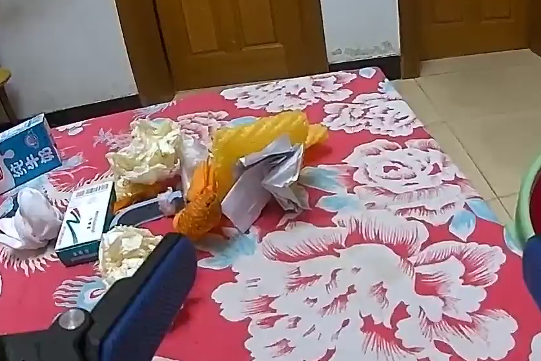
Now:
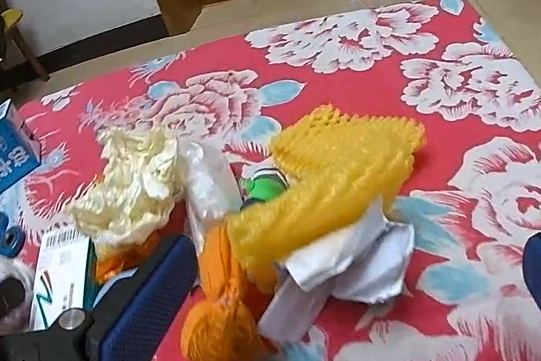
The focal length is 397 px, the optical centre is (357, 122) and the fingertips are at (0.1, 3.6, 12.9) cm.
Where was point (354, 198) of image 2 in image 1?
[274, 132]
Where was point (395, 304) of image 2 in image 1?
[301, 213]
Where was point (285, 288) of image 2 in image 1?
[238, 182]
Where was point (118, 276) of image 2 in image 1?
[130, 207]
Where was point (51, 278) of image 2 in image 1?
[80, 211]
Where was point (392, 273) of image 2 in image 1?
[291, 170]
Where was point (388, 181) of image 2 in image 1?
[295, 130]
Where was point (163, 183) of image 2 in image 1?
[171, 147]
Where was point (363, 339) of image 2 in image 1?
[280, 229]
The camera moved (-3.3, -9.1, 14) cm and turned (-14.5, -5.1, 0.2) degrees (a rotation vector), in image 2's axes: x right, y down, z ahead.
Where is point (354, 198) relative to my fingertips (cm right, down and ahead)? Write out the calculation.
In image 1: (274, 132)
Lens distortion: small
Corrected for the turn = (274, 132) rotated by (14.5, 5.1, -0.2) degrees = (309, 31)
Parallax in y = 31 − 198 = -167 px
Pixels from centre = 31 − 122 = -91 px
Depth = (focal length × move down − pixels from centre × move ahead) ÷ parallax = (397 × (-9.1) − (-91) × 14) ÷ (-167) = (-3612.7 − (-1274)) ÷ (-167) = -2338.7 ÷ (-167) = 14.0 cm
Right of the camera = (x − centre x) × depth ÷ focal length = (354 − 357) × 14.0 ÷ 397 = -0.1 cm
Down from the camera = (y − centre y) × depth ÷ focal length = (198 − 122) × 14.0 ÷ 397 = 2.7 cm
Offset = (right, down, depth) − fingertips = (-0.1, 2.7, 14.0) − (0.1, 3.6, 12.9) = (-0.2, -0.9, 1.1) cm
Between the fingers? maybe
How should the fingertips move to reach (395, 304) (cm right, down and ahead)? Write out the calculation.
In image 1: (301, 213)
Lens distortion: large, but it mostly cancels out here
Corrected for the turn = (301, 213) rotated by (14.5, 5.1, -0.2) degrees = (338, 111)
Parallax in y = 111 − 304 = -193 px
Pixels from centre = 111 − 122 = -11 px
Depth = (focal length × move down − pixels from centre × move ahead) ÷ parallax = (397 × (-9.1) − (-11) × 14) ÷ (-193) = (-3612.7 − (-154)) ÷ (-193) = -3458.7 ÷ (-193) = 17.9 cm
Right of the camera ≈ 1.8 cm
Down from the camera ≈ 8.9 cm
Offset = (right, down, depth) − fingertips = (1.8, 8.9, 17.9) − (0.1, 3.6, 12.9) = (1.7, 5.3, 5.0) cm
Between the fingers? no
